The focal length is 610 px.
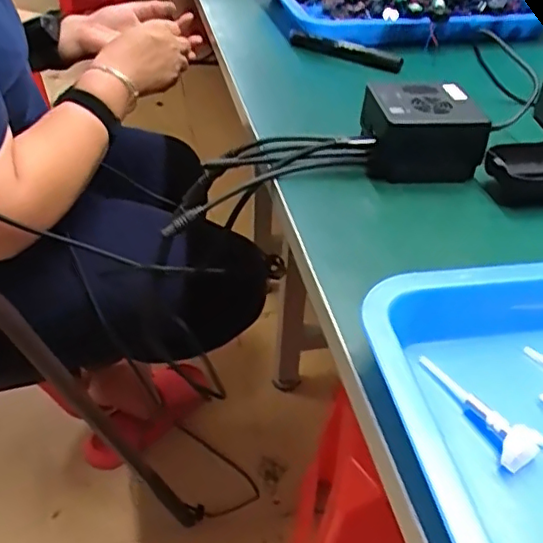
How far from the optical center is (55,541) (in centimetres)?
100.9

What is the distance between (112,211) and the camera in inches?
31.50

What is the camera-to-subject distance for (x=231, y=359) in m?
1.479

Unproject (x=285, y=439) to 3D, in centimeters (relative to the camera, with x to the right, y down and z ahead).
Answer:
(2.9, 34.8, 126.9)

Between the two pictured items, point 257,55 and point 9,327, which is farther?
point 257,55

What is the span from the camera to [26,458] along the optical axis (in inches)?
49.30

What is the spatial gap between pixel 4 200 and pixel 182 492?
2.091 ft

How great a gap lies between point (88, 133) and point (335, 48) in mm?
276

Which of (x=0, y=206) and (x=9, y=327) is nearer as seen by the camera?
(x=0, y=206)

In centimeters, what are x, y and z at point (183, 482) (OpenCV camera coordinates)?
(-14.7, 35.3, 102.8)

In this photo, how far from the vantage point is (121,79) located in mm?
687

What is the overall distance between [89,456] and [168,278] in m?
0.675

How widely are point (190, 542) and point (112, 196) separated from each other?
1.905 ft

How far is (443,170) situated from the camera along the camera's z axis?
0.454 metres

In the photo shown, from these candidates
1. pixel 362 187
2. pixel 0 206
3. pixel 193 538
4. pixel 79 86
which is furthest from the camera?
pixel 193 538

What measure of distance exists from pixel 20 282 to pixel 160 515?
1.800ft

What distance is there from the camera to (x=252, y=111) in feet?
3.894

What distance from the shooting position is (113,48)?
2.255 ft

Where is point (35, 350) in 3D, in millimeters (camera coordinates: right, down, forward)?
(-274, 92, 711)

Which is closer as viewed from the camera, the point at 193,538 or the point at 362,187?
the point at 362,187

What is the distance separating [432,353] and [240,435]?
40.84 inches

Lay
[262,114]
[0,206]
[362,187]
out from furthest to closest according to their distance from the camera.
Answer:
[262,114] → [0,206] → [362,187]

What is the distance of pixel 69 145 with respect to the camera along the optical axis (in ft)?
2.023
